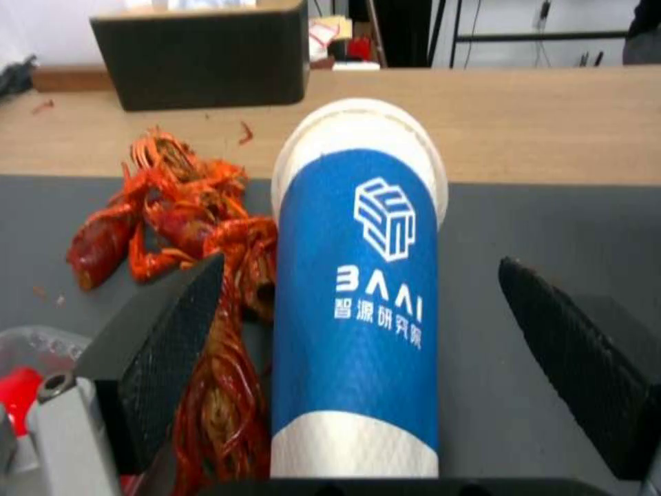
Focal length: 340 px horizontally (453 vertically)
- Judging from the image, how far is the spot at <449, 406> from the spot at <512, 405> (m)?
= 0.039
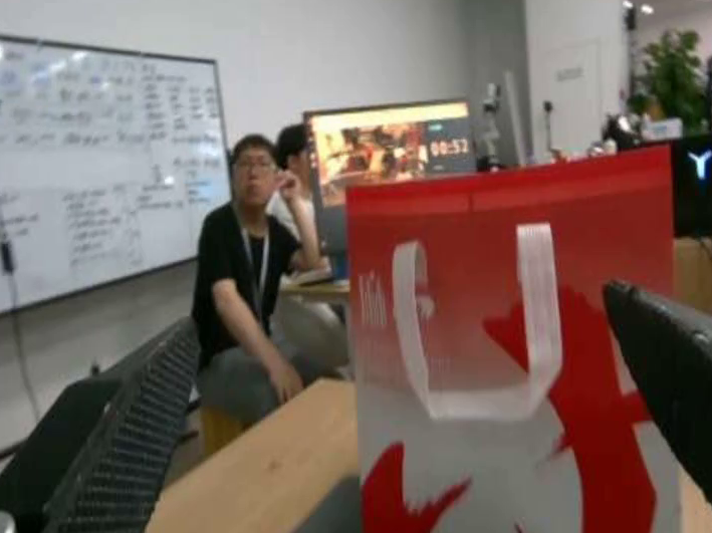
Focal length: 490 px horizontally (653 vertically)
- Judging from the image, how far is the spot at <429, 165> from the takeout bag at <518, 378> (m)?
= 1.397
